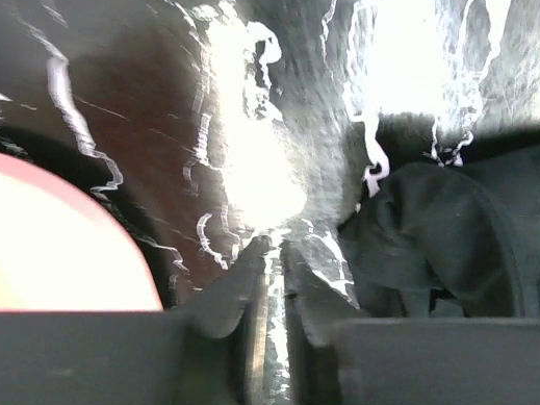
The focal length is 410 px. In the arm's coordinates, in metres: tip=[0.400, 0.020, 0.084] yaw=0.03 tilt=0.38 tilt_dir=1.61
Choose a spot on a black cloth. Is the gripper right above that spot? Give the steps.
Black cloth: at (498, 236)
Where the gripper would land: (276, 170)
Offset right in the picture ≈ 0.094 m
Offset up in the picture ≈ -0.007 m
Picture right, in the arm's axes = (cos(yaw), sin(yaw)) = (cos(0.03), sin(0.03)) = (1.000, 0.030)
Picture up, in the arm's axes = (-sin(yaw), cos(yaw)) = (-0.030, 1.000)
Move = offset right · picture right + offset up · picture up = 0.094 · (1.000, 0.030) + (-0.007) · (-0.030, 1.000) = (0.094, -0.004) m
New position = tip + move = (0.400, 0.020) + (0.094, -0.004) = (0.494, 0.016) m
Distance to move = √(0.094² + (-0.004)²) = 0.094 m
Lined up (within 0.02 m)? 0.094 ≥ 0.02, so no
